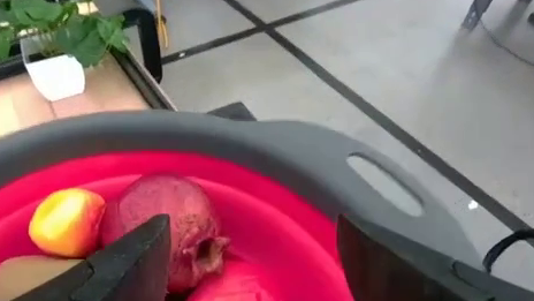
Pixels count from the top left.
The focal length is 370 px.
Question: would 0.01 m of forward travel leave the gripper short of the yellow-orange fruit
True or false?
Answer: True.

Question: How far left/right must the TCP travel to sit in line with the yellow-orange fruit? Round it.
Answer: 0.07 m to the left, more or less.

